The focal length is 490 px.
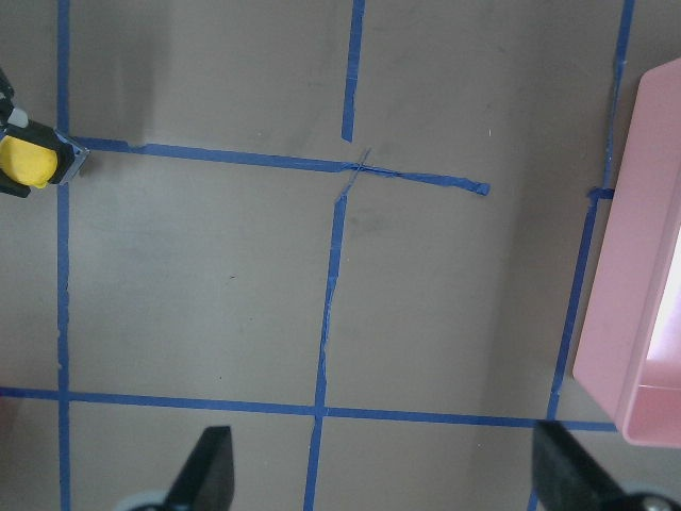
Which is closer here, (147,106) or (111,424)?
(147,106)

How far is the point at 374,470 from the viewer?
505mm

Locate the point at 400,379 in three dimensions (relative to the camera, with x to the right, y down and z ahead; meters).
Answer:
(0.058, 0.120, 0.487)

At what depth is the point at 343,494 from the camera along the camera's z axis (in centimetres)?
50.9

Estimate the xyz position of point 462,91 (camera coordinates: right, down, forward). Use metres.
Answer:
(0.106, -0.146, 0.434)

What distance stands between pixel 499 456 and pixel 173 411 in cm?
33.2

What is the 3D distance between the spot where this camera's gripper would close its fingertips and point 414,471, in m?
0.39

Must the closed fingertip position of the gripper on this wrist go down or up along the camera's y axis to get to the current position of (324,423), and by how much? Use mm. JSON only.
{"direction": "down", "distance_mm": 107}

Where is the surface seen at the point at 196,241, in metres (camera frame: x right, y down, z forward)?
(-0.132, -0.015, 0.448)

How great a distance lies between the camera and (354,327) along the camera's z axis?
473 mm

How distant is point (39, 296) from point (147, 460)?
0.19 m

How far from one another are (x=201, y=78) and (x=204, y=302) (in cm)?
19.9

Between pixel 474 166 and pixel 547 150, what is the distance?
2.70 inches

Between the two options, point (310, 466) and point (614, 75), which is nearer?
point (614, 75)

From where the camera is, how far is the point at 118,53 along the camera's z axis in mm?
413

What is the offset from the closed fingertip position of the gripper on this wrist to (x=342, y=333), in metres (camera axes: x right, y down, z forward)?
(-0.012, 0.016, 0.313)

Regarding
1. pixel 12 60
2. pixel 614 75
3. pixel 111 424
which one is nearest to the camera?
pixel 12 60

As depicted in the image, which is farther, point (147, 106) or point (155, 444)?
point (155, 444)

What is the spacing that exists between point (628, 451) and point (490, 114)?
0.38 metres

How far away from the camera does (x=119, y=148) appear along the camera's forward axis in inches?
16.86

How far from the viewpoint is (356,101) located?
1.415 ft

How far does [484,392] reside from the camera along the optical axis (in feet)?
1.62

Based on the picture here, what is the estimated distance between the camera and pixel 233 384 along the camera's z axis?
0.48 meters

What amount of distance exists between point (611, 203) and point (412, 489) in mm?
345

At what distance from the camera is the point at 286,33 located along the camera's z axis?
41.7cm

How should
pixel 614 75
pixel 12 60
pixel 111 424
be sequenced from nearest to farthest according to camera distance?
pixel 12 60 → pixel 614 75 → pixel 111 424

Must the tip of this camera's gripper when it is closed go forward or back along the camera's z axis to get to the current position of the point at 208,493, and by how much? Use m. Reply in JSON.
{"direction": "back", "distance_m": 0.041}
